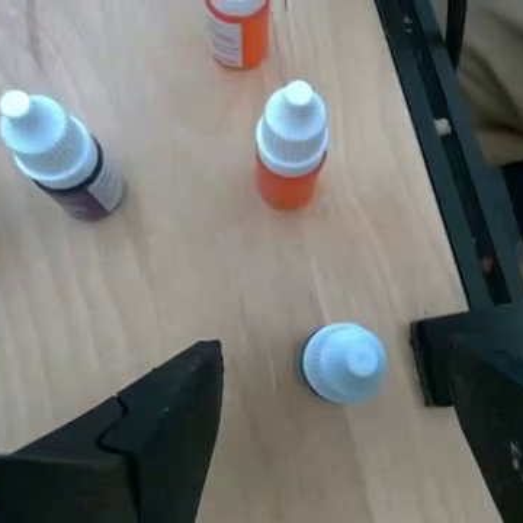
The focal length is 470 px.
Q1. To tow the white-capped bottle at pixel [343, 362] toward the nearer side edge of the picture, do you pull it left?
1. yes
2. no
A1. 2

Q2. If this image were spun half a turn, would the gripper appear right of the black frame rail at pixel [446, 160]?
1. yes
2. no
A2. 1

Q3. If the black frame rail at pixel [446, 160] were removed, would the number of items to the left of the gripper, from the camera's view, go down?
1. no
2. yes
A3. 1

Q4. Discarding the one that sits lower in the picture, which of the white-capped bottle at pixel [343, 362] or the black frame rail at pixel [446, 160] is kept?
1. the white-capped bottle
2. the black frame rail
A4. 2

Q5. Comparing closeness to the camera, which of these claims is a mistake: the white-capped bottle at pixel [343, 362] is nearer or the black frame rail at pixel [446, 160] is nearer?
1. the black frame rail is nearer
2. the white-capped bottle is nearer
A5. 1

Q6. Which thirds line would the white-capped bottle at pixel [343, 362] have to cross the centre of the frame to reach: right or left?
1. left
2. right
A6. 1

